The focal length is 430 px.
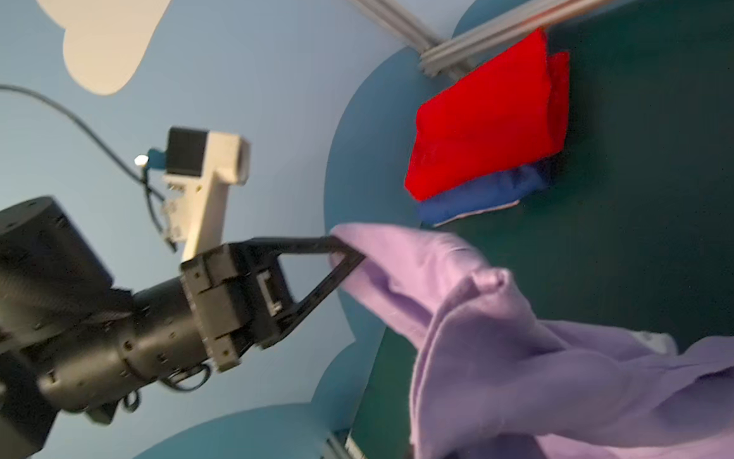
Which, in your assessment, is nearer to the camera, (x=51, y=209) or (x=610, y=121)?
(x=51, y=209)

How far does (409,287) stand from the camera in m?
0.268

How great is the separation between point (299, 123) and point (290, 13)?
171mm

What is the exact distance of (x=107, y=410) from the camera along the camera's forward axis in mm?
311

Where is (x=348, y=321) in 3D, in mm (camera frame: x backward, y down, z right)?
(-811, 160, -29)

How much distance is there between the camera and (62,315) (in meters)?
0.277

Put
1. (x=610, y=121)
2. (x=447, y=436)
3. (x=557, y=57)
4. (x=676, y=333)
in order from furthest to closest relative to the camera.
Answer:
(x=557, y=57), (x=610, y=121), (x=676, y=333), (x=447, y=436)

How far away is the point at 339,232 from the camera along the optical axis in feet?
1.006

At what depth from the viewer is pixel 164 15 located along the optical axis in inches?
26.08

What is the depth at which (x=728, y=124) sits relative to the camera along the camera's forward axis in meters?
0.375

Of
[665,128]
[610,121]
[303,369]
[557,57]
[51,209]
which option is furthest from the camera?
[303,369]

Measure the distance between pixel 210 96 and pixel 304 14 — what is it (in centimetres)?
20.7

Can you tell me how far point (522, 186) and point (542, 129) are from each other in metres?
0.072

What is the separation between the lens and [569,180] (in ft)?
1.720

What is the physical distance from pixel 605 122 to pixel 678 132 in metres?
0.099

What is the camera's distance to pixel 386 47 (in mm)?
805

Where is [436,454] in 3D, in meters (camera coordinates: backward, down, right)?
(-0.085, 0.042, 0.015)

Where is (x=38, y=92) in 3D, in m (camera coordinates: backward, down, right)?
(-0.614, -0.169, -0.425)

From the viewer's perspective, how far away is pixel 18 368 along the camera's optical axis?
10.95 inches

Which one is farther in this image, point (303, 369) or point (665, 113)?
point (303, 369)

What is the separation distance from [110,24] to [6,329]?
512 mm

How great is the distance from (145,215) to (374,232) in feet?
1.644

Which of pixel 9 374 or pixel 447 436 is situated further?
pixel 9 374
